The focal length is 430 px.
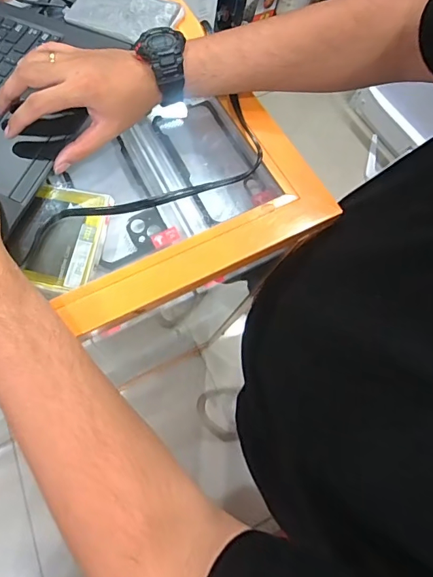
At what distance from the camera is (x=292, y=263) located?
17.41 inches

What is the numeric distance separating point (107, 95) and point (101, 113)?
19mm

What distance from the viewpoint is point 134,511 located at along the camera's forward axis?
0.946 feet

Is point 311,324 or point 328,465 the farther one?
point 311,324

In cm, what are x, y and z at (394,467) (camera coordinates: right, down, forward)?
(8.2, 7.9, 28.1)

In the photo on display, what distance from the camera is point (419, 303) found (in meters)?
0.293

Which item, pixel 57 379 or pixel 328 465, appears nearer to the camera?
pixel 57 379

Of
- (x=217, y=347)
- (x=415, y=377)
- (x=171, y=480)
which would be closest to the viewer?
(x=415, y=377)

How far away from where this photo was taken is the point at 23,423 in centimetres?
29.5

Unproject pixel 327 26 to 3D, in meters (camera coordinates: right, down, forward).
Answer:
(0.097, -0.227, 0.348)

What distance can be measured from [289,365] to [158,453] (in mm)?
124

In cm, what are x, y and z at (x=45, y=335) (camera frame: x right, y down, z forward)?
(-12.0, 2.9, 30.1)

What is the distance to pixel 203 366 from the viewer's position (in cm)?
147.0

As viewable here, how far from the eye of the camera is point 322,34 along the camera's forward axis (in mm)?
352

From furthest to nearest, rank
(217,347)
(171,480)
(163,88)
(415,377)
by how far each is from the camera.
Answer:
(217,347)
(163,88)
(171,480)
(415,377)

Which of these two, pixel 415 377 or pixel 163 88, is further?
pixel 163 88

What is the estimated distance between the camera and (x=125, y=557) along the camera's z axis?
0.928ft

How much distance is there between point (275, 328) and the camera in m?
0.422

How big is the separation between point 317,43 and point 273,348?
10.58 inches

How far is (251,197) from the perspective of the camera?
0.442m

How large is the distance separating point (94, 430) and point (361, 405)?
0.160 metres

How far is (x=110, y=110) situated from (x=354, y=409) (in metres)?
0.280

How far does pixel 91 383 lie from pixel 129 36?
34.0cm
